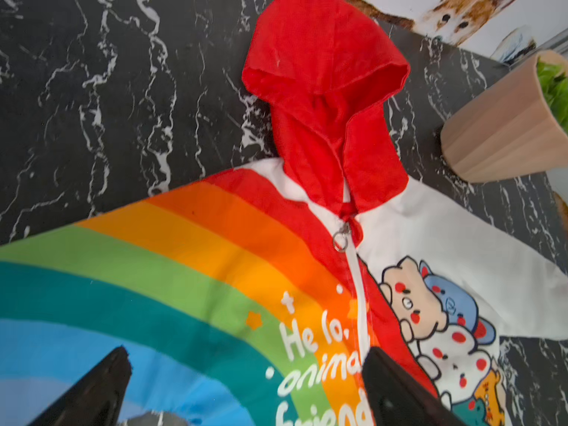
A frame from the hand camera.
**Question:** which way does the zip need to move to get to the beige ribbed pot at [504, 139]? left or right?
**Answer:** right

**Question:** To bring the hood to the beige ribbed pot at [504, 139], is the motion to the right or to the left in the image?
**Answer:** right

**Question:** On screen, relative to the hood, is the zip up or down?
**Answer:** down

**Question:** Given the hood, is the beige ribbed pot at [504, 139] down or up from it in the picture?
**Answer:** down

